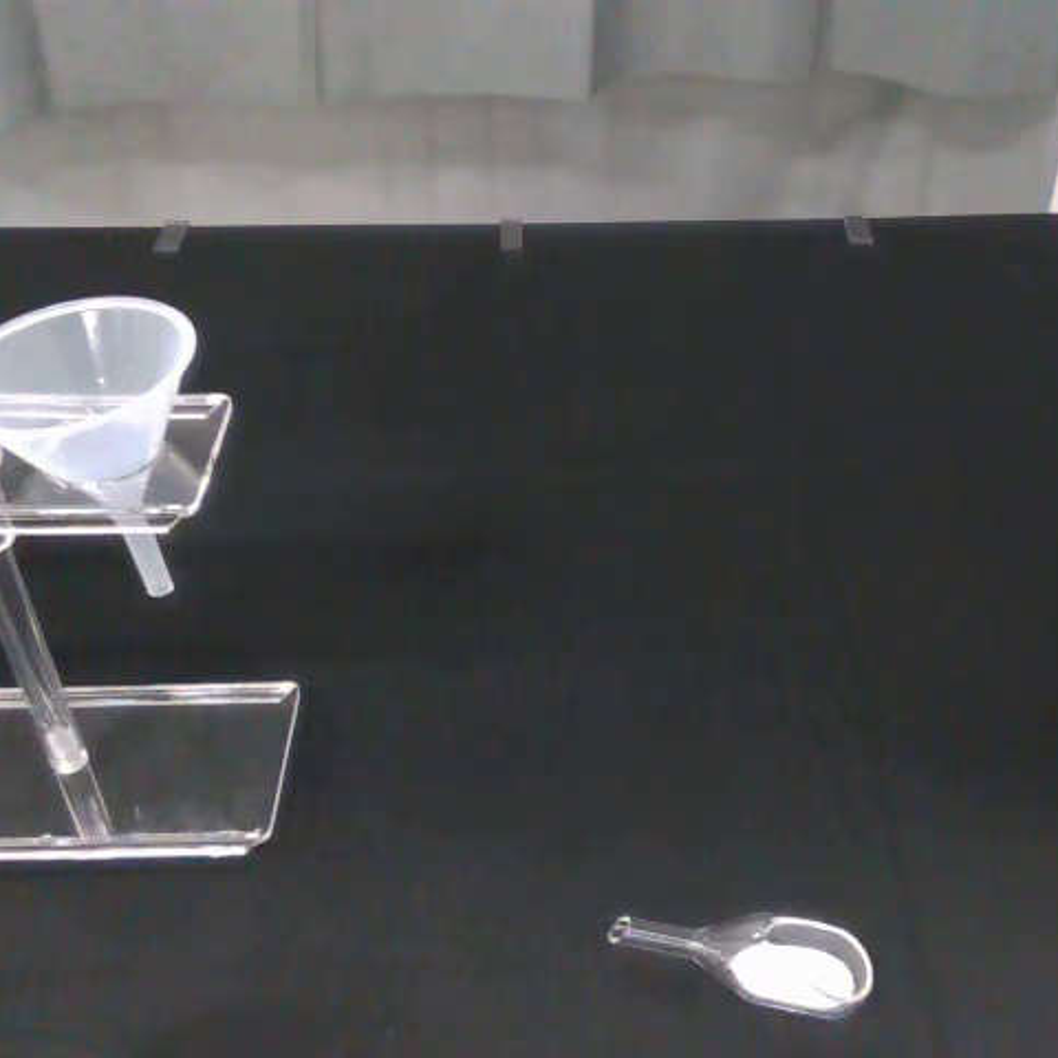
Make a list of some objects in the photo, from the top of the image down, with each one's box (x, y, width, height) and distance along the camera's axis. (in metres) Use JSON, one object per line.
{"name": "clear plastic scoop", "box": [608, 913, 265, 105], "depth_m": 0.556}
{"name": "white powder", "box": [730, 941, 125, 69], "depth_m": 0.553}

